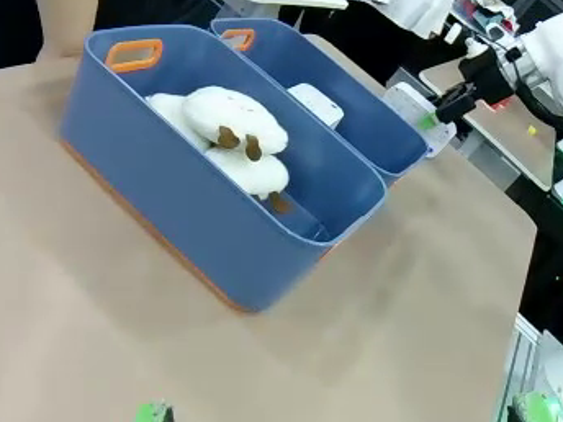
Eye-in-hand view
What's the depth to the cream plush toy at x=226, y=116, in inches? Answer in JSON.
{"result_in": 20.1}
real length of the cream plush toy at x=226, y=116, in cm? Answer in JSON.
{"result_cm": 10.3}
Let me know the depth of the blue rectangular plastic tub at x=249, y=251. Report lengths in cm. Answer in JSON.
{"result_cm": 44.0}
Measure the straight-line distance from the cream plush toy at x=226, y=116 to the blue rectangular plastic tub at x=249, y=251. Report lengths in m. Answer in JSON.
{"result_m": 0.143}
